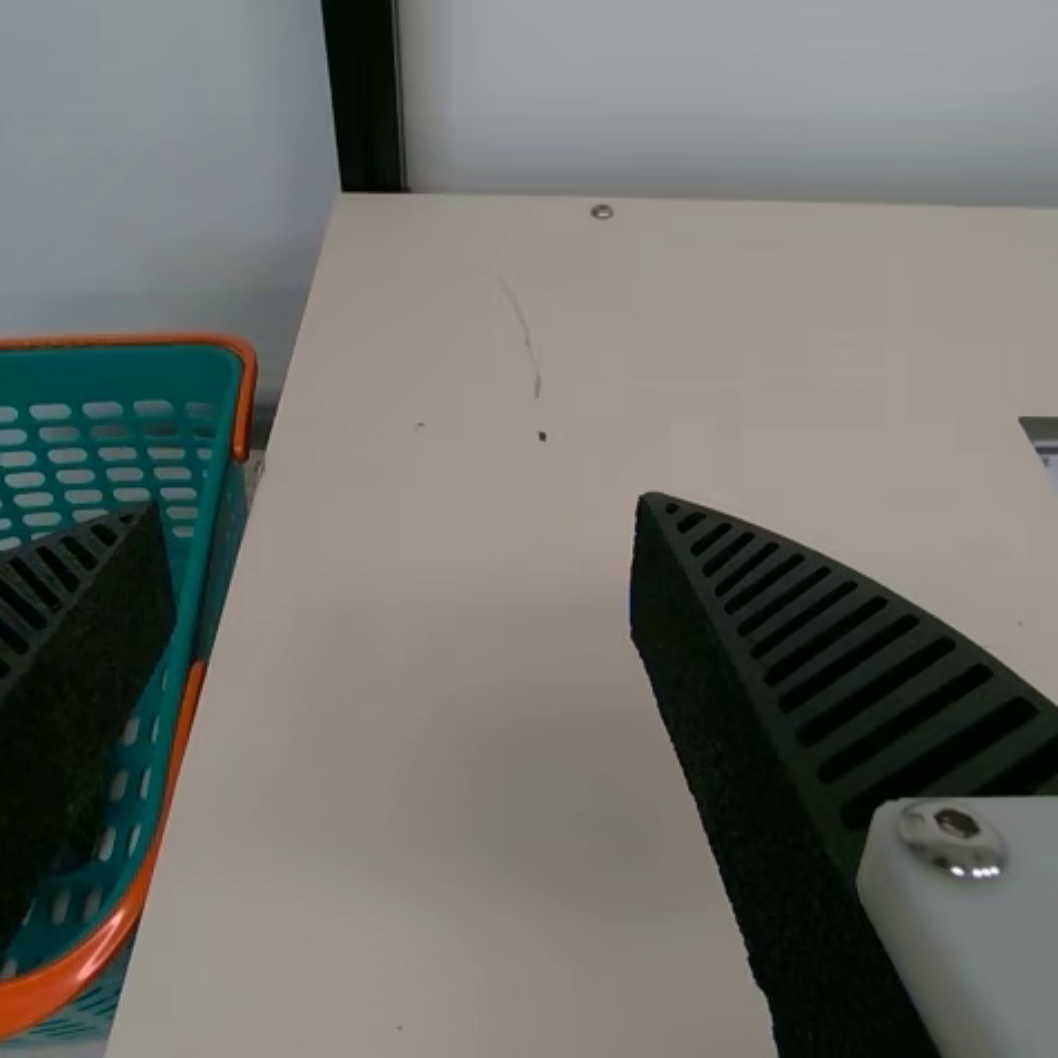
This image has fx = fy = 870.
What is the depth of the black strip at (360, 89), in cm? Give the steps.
True span ≈ 4.1 cm
Edge pixels: (332, 92), (400, 87)
Span in pixels = √((400 - 332)² + (92 - 87)²) = 68 px
Distance from the camera = focal length · true span / span in pixels = 870 · 4.1 / 68 = 52.5 cm
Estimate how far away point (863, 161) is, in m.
0.581
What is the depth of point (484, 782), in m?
0.300
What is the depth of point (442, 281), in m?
0.491
